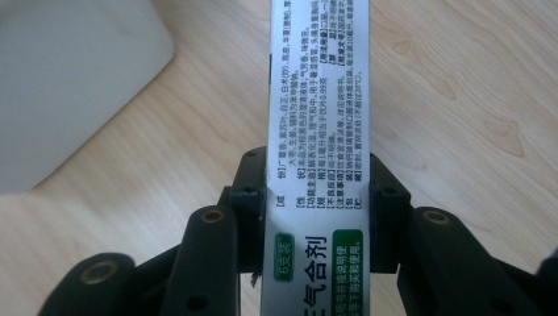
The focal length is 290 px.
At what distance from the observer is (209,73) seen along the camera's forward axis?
22.2 centimetres

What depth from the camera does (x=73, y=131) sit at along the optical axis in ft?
0.621

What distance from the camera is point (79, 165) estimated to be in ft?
0.690

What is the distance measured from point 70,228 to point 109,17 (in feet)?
0.492

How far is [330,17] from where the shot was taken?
8.6 cm

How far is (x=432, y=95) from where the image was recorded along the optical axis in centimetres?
22.4

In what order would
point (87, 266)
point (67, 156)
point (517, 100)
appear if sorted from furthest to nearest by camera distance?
point (517, 100), point (67, 156), point (87, 266)

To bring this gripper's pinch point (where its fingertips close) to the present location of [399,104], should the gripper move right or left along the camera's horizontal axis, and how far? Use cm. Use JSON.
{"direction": "right", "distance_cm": 8.5}

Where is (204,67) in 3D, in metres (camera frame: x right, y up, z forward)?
(-0.057, 0.070, 0.222)

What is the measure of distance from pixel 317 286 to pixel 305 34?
7.1cm

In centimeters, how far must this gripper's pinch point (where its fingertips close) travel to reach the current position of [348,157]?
3.5

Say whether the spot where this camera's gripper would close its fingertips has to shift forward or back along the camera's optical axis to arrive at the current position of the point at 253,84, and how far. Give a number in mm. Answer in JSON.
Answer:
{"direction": "forward", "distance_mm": 109}

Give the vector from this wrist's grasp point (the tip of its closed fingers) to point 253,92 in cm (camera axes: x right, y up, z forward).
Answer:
(-2.8, 5.7, 10.8)

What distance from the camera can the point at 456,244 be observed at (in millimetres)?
62

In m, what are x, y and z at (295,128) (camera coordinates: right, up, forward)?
(0.005, 0.008, 0.081)

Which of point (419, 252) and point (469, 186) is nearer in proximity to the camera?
point (419, 252)

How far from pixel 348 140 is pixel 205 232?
45 mm

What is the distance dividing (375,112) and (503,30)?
130 mm

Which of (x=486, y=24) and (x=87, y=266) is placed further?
(x=486, y=24)

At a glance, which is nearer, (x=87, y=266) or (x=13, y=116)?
(x=87, y=266)

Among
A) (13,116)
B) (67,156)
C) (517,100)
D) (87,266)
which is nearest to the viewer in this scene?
(87,266)

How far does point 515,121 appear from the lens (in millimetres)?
223

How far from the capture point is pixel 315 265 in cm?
7.5

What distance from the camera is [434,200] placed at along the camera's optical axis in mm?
214

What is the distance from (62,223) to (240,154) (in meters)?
0.137

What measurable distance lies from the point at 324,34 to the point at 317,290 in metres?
0.072

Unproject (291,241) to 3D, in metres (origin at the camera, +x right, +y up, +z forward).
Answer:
(0.003, -0.022, 0.076)
